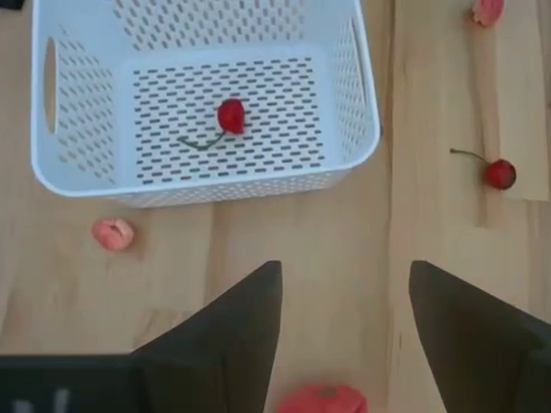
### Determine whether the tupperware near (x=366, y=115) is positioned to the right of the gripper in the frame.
Yes

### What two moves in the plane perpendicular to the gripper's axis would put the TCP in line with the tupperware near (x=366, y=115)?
Right by 1in / up by 1in.

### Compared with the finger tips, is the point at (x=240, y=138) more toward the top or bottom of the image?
Top.

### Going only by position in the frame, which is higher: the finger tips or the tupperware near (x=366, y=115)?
The tupperware near (x=366, y=115).

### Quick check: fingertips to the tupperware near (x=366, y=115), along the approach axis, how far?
Approx. 6in.

